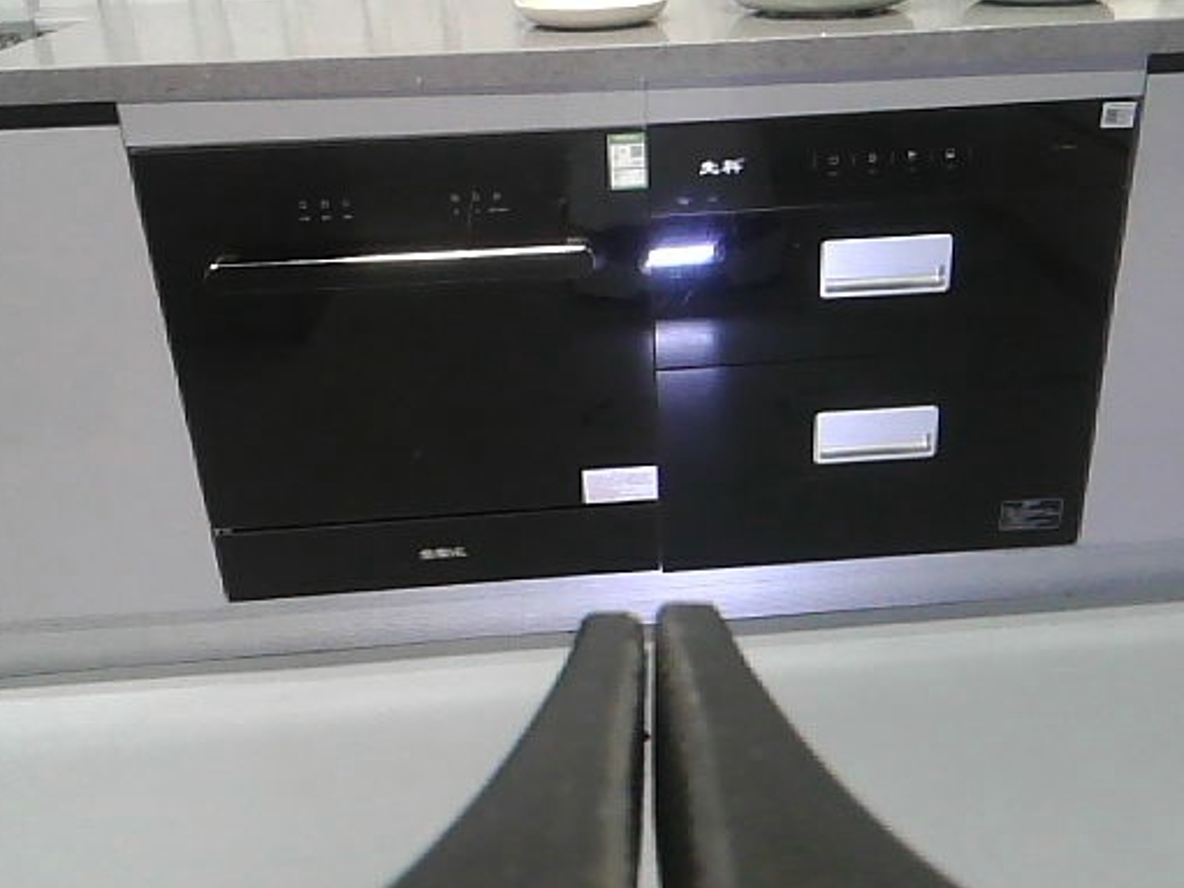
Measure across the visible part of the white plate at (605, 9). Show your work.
True size ≈ 16.9 cm
Edge pixels: (520, 9), (659, 9)
Apparent size = 659 - 520 = 139 px
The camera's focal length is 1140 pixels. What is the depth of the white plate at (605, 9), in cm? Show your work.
Depth = focal length × true size / apparent size = 1140 × 16.9 / 139 = 138.6 cm
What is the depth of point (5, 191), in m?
1.277
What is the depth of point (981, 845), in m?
1.249
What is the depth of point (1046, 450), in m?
1.544
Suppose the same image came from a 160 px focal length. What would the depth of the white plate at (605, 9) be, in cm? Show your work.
Depth = focal length × true size / apparent size = 160 × 16.9 / 139 = 19.5 cm
